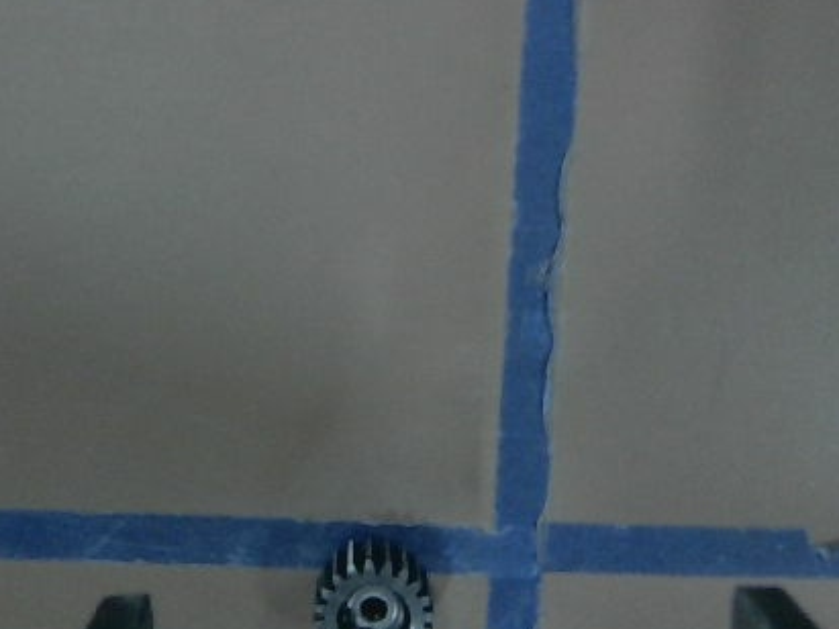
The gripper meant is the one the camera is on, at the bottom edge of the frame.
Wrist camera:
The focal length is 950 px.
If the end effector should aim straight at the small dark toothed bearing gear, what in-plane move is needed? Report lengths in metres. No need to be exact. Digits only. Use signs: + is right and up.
-0.01, -0.01
